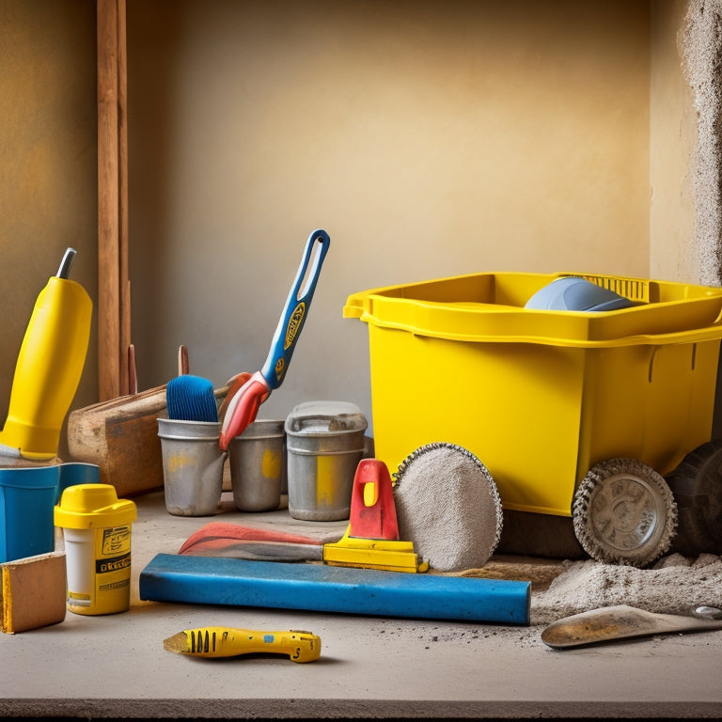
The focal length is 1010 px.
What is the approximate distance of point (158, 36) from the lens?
379 cm

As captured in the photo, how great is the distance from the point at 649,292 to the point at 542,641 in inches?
55.2

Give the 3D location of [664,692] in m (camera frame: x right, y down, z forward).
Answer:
(0.51, 0.56, 1.70)

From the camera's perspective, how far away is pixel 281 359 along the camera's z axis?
116 inches

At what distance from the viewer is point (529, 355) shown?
2377 millimetres

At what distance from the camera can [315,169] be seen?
3.80 meters

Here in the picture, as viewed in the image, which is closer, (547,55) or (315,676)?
(315,676)

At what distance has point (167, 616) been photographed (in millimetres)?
2102

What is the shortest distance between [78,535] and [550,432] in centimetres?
110

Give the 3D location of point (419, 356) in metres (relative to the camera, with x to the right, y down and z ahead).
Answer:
(0.15, -0.01, 2.58)

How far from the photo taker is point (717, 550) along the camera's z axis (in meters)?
2.41

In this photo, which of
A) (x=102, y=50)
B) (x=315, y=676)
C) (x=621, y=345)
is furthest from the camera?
(x=102, y=50)

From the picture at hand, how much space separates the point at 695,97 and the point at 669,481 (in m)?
1.22

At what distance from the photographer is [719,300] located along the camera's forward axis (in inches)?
100

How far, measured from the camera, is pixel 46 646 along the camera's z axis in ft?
6.32

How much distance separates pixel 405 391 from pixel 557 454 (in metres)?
0.45

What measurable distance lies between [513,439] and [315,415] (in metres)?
0.71

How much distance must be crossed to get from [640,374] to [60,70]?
2.26 metres

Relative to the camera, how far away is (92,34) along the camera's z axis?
12.0 feet

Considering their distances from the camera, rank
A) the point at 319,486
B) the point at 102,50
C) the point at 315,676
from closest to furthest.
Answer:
the point at 315,676
the point at 319,486
the point at 102,50

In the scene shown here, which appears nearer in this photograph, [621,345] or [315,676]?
[315,676]

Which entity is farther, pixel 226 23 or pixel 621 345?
pixel 226 23

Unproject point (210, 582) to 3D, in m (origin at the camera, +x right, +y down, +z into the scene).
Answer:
(-0.32, 0.47, 2.14)
